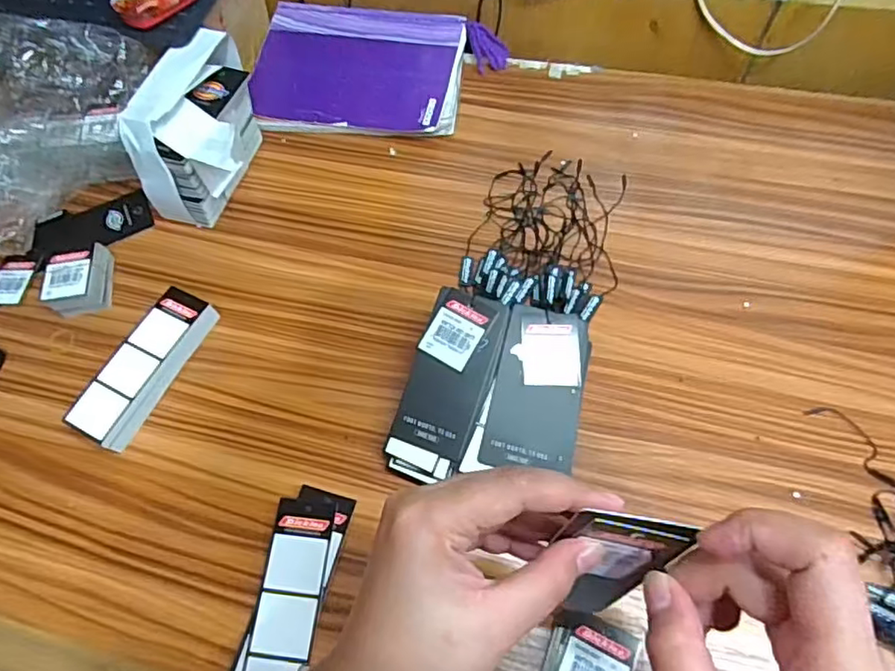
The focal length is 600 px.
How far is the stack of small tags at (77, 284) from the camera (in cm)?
47.8
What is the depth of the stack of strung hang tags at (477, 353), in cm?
39.5
